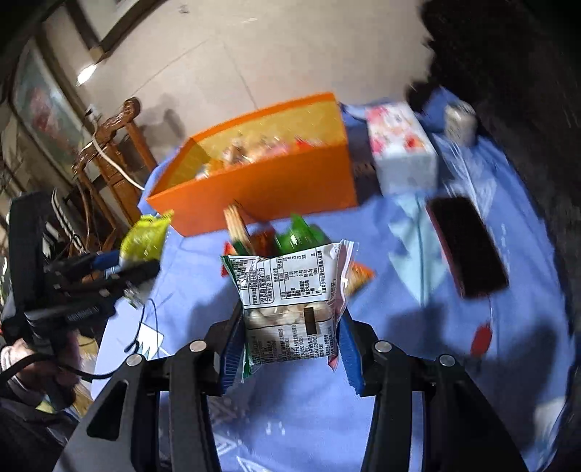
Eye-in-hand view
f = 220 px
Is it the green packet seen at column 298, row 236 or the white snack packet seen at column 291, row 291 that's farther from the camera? green packet
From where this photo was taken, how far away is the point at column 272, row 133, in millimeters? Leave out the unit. 436
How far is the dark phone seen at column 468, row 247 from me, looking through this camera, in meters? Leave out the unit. 0.217
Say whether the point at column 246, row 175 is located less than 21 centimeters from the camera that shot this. No
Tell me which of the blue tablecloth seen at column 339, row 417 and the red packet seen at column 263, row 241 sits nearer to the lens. blue tablecloth
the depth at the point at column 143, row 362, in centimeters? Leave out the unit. 6.0
